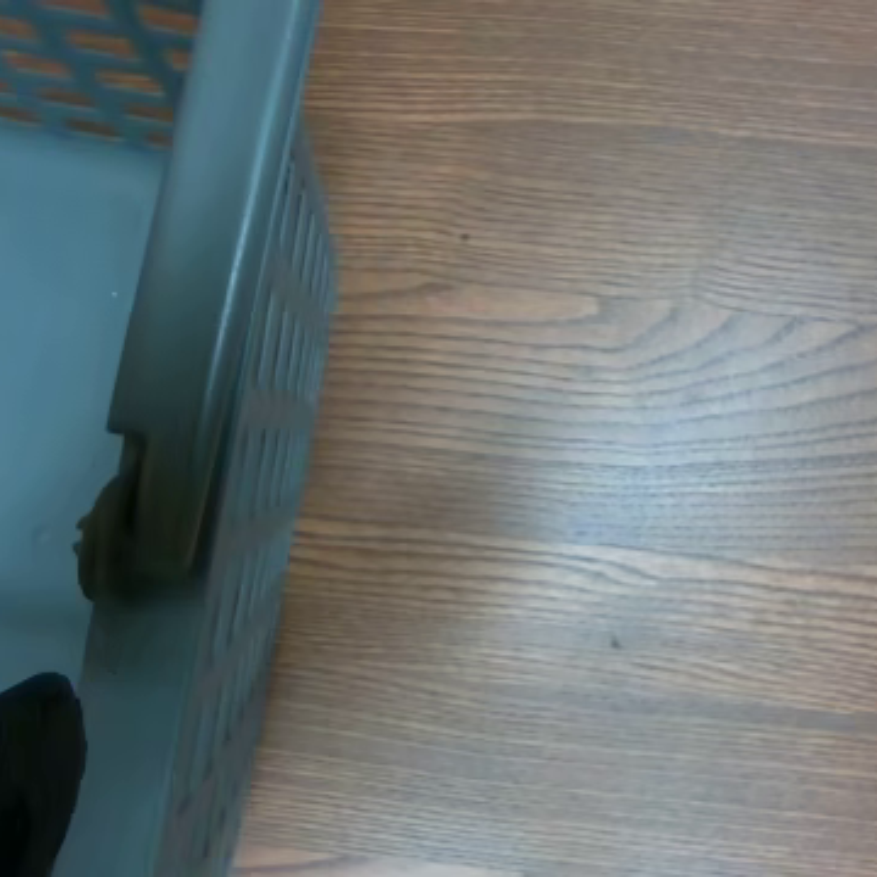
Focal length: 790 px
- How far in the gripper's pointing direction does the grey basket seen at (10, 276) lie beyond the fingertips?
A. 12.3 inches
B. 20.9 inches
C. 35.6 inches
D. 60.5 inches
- A.
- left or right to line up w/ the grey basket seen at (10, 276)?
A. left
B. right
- A.
